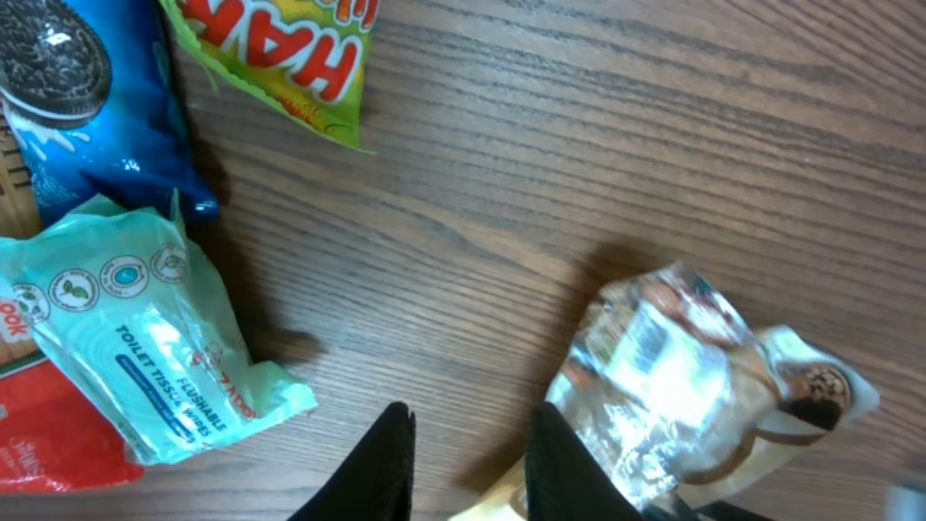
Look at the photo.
Where does the teal wipes pack @ (113, 284) sit, left or right, with respect to the gripper? left
Shift the hand to face the Oreo pack @ (91, 109): how much over and up or down? Use meters. No need to be exact. Just the number. Positive means right and up. (-0.11, +0.05)
What is the forward (approach-axis) distance from the jaw tips to the teal wipes pack @ (113, 284)? Use meters. No need to be exact. Just the number. 0.06
Looking at this photo, what's the depth of the Oreo pack @ (91, 109)? Use meters. No need to be exact. Just the number. 0.14
